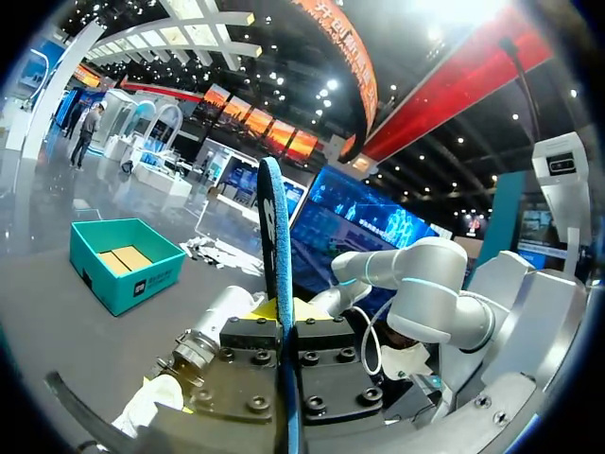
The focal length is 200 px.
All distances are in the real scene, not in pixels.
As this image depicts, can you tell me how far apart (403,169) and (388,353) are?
657.8cm

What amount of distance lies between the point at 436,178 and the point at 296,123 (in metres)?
5.413

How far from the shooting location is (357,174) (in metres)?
6.546

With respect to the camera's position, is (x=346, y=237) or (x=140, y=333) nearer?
(x=140, y=333)

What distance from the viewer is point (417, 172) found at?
6127mm

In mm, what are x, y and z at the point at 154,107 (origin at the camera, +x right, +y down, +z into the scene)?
(-4108, -3460, 3957)

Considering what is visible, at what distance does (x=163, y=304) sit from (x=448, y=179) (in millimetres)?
7676

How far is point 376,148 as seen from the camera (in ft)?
18.131

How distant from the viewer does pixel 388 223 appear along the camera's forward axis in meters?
2.170

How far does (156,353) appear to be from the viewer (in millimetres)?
339

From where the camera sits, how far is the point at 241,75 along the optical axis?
16.444 feet

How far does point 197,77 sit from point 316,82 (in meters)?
4.787

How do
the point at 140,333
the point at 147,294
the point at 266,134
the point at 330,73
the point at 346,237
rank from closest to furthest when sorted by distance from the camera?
the point at 140,333 < the point at 147,294 < the point at 346,237 < the point at 330,73 < the point at 266,134

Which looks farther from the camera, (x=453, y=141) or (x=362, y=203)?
(x=453, y=141)

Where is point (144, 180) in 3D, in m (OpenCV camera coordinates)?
(-4.134, -1.258, 4.210)

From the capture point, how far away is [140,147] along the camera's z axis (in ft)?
13.190

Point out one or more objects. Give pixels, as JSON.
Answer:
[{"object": "insole", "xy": [274, 247]}]

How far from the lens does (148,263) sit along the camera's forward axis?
2.186ft
